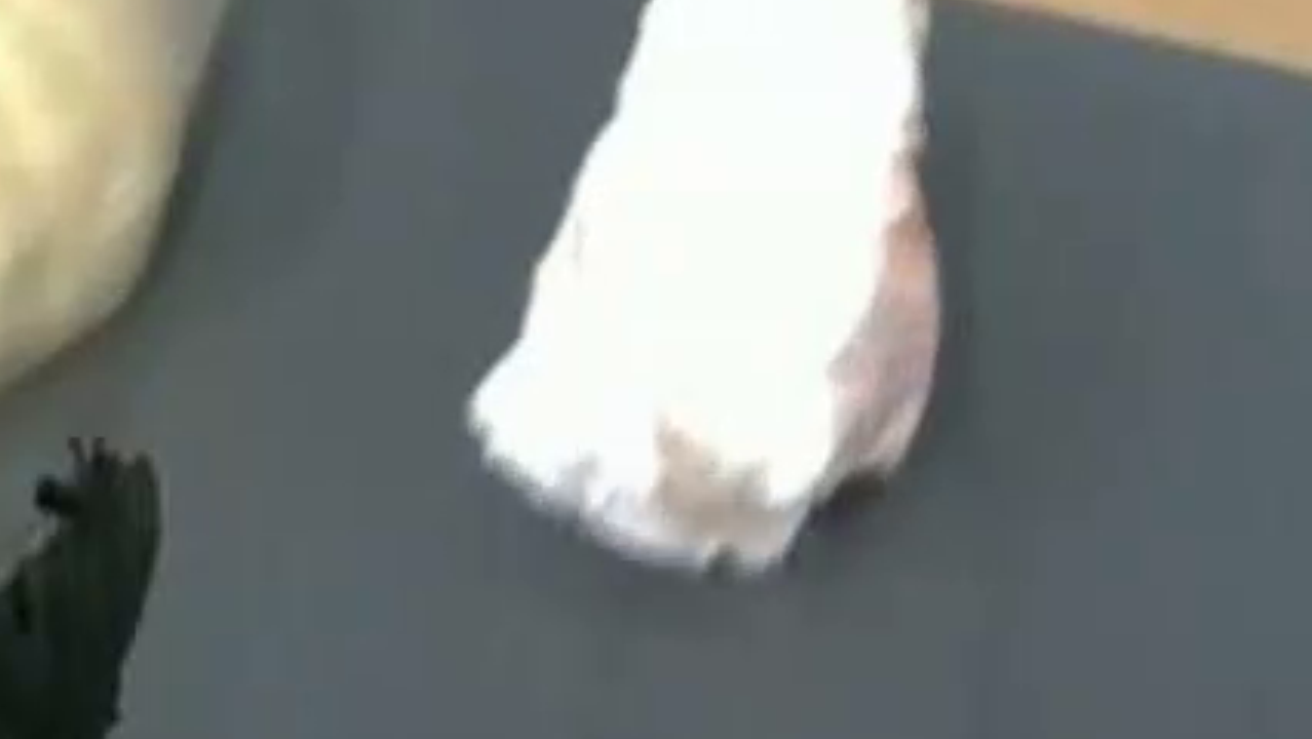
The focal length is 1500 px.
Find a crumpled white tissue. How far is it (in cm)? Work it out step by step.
Pixel: (731, 254)
Opposite edges: (586, 159), (941, 318)
Size in the image = √((941 − 586)² + (318 − 159)²) = 389 px
Physical size ≈ 5.4 cm
Distance = focal length × physical size / size in the image = 1500 × 5.4 / 389 = 20.8 cm
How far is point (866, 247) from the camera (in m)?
0.212
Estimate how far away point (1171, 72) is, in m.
0.283
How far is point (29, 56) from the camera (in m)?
0.210
